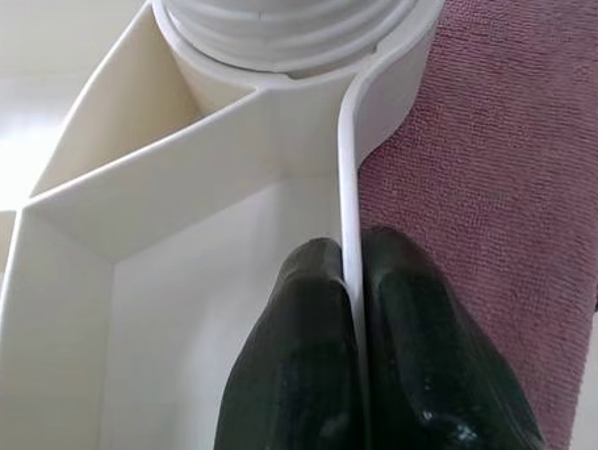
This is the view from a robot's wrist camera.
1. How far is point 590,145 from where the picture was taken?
13.6 centimeters
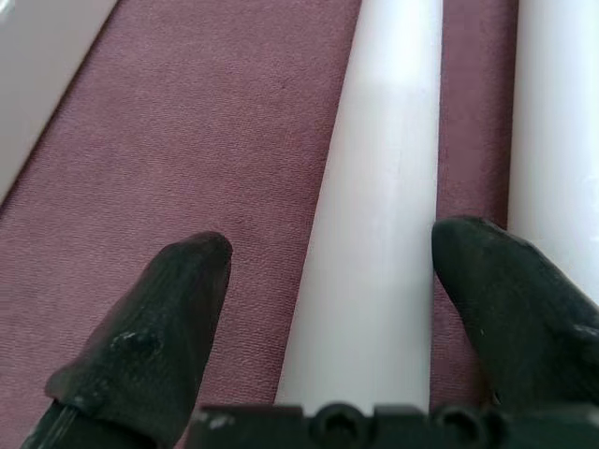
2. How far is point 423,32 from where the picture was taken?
12.7 centimeters
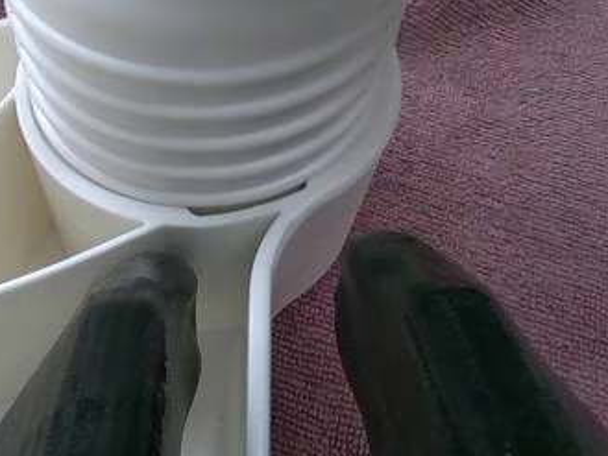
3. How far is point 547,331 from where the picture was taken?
13.9 centimeters
